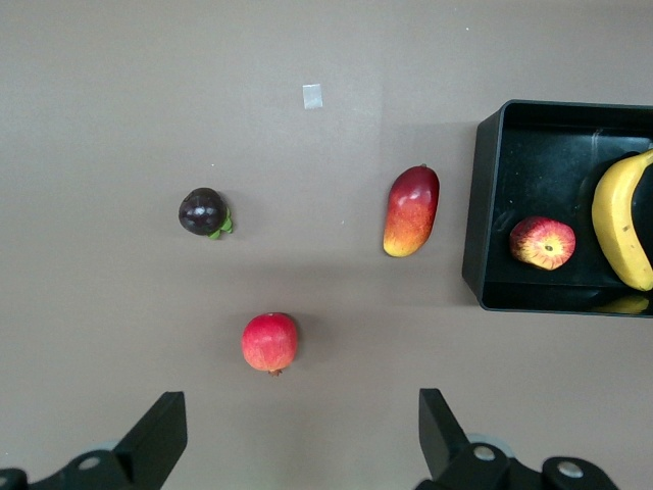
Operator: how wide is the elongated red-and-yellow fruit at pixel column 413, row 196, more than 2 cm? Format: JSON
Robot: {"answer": true}
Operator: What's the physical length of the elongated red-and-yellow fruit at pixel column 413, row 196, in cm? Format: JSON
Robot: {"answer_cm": 11.5}
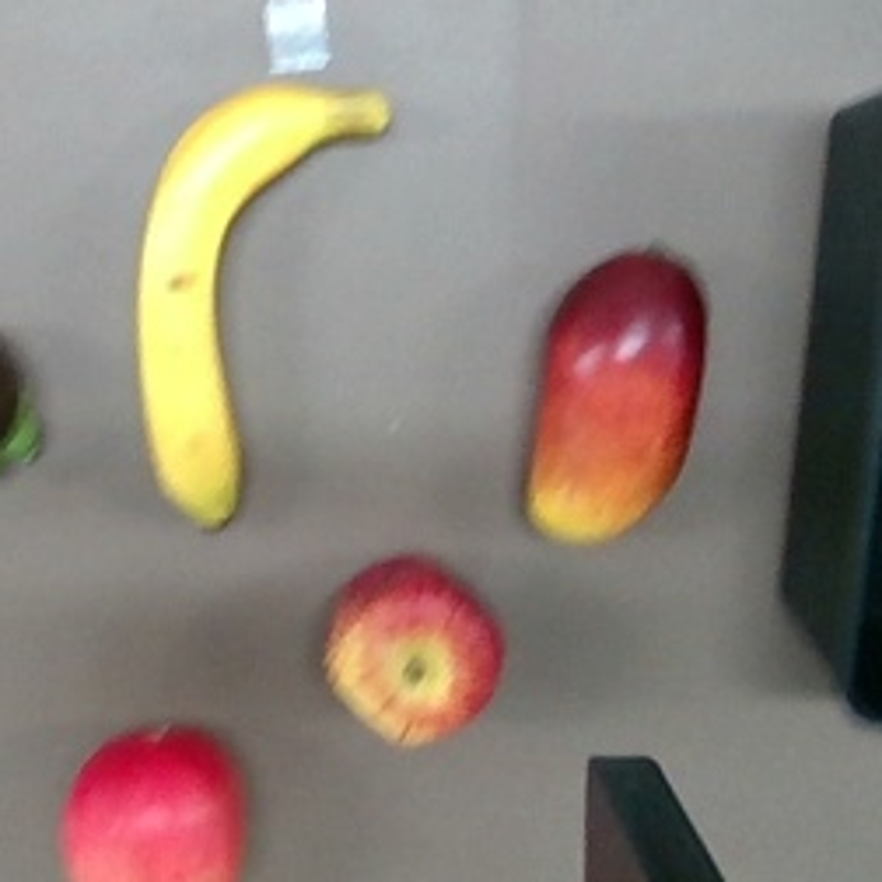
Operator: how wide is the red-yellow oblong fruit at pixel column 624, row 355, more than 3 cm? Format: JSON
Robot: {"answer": true}
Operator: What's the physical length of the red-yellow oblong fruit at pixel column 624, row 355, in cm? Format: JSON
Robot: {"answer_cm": 11.6}
